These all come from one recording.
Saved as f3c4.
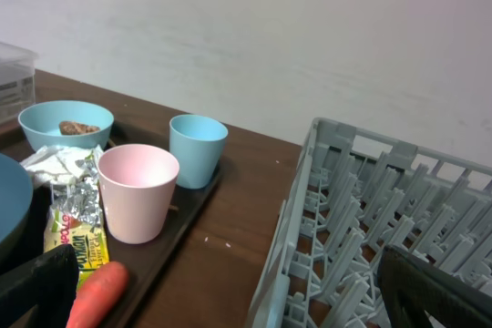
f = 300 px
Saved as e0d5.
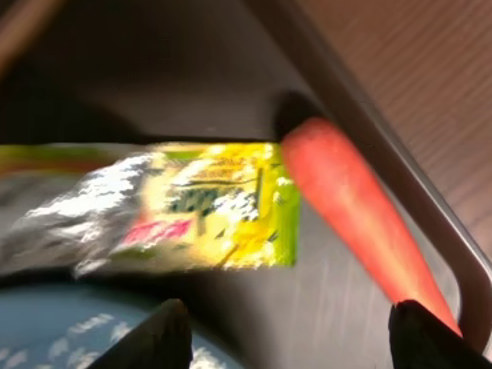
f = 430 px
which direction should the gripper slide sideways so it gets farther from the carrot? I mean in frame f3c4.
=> right
